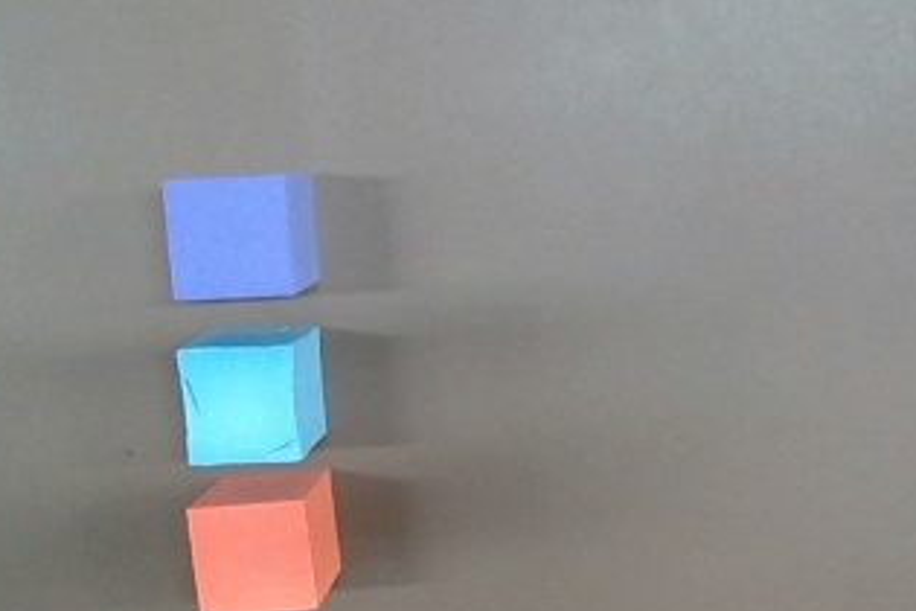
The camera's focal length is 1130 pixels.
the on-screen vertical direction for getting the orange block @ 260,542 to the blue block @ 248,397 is up
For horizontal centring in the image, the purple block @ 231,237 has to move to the right.
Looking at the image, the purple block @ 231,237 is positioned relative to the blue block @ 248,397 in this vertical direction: up.
